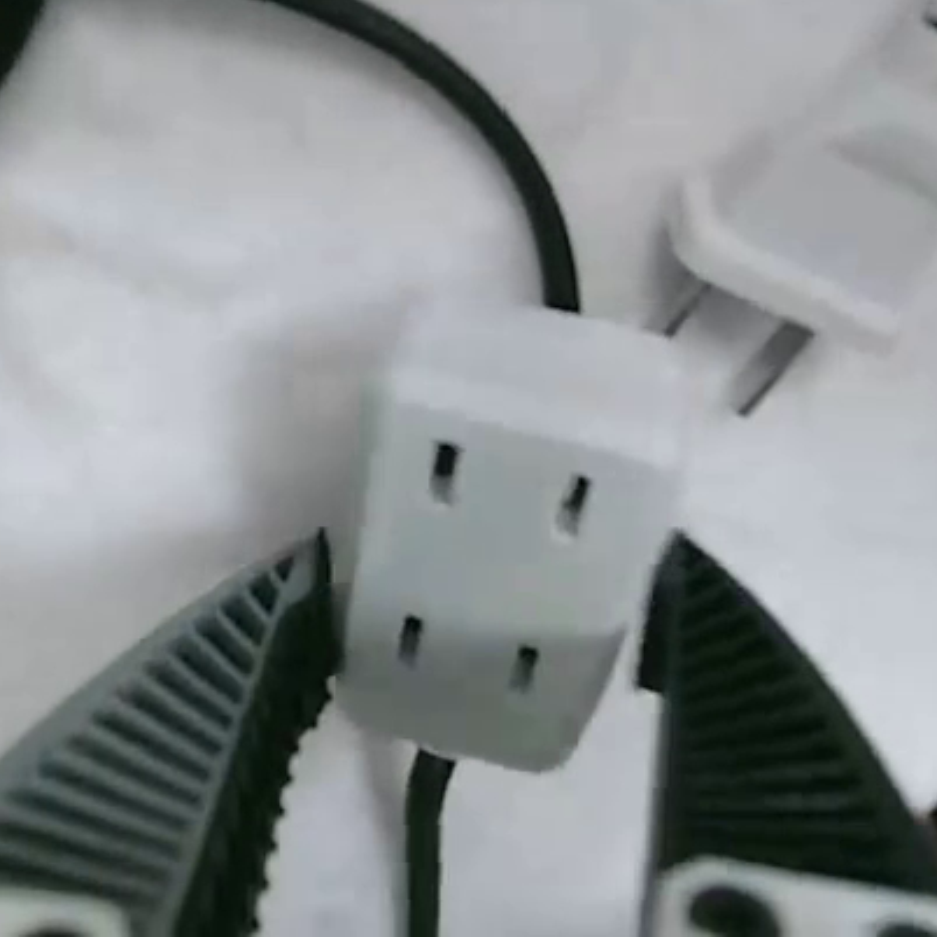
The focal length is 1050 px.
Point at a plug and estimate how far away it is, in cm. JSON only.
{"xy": [527, 430], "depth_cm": 9.5}
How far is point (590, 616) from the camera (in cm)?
10.2
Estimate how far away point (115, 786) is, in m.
0.086
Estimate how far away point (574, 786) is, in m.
0.154
